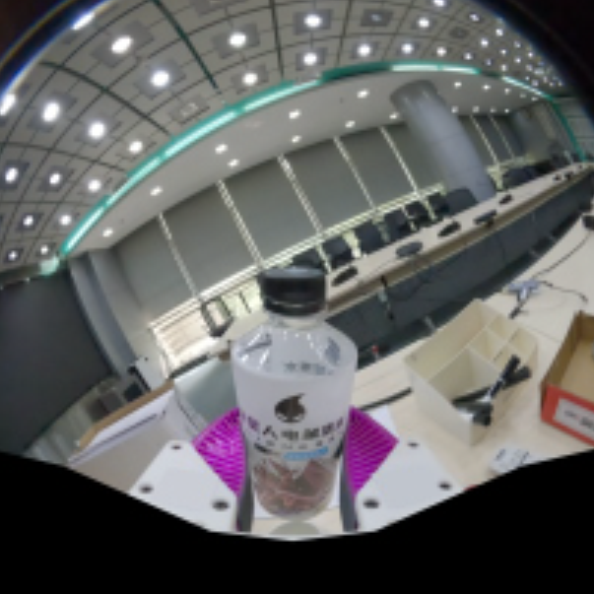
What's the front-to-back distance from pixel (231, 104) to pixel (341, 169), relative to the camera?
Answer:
8.9 ft.
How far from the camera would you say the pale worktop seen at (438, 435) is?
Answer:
1.1 ft.
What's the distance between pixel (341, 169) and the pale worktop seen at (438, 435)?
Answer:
18.8 ft.
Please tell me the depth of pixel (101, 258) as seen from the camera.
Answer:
12.9 ft.
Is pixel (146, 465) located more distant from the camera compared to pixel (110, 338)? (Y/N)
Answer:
N.
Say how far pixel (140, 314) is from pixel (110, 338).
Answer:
3.2 ft.
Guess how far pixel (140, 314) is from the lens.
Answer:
14.8 ft.
